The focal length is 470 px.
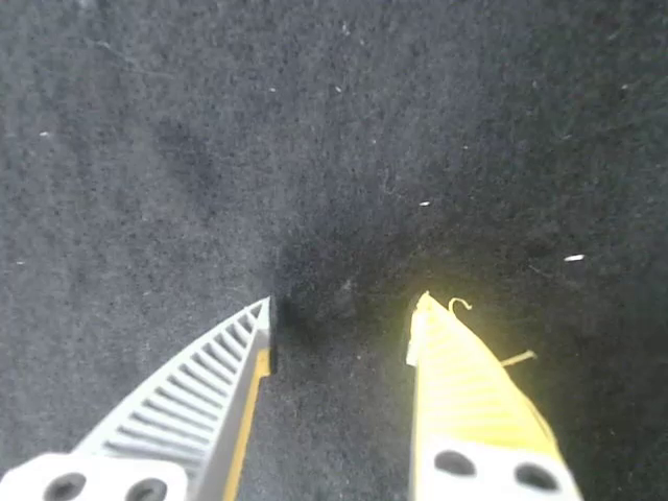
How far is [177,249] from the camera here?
4.84 inches

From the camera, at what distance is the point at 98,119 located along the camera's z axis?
0.118m

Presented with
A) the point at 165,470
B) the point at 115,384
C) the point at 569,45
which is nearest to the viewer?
the point at 165,470

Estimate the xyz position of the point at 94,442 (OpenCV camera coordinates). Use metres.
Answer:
(-0.038, 0.033, 0.079)

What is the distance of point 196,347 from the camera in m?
0.102

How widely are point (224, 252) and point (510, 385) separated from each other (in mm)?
73

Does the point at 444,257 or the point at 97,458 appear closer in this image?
the point at 97,458

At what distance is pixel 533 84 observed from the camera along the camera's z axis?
11.2 cm

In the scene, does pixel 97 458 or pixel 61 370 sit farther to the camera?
pixel 61 370

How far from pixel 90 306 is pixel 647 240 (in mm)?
144

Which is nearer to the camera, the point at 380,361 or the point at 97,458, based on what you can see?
the point at 97,458

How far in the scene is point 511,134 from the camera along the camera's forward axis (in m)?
0.114

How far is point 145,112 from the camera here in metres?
0.117

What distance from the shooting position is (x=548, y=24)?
110 millimetres

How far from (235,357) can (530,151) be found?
0.276ft

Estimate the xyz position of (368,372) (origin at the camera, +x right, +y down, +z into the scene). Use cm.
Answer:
(1.2, 3.4, 12.7)

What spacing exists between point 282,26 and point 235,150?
0.102 ft

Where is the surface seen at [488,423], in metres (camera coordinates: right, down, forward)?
(0.029, 0.031, 0.082)

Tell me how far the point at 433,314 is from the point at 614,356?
52 mm

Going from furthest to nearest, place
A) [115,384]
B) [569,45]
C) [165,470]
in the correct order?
[115,384], [569,45], [165,470]

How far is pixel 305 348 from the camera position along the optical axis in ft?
0.414

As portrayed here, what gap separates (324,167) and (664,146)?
0.082 metres

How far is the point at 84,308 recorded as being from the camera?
5.01 inches
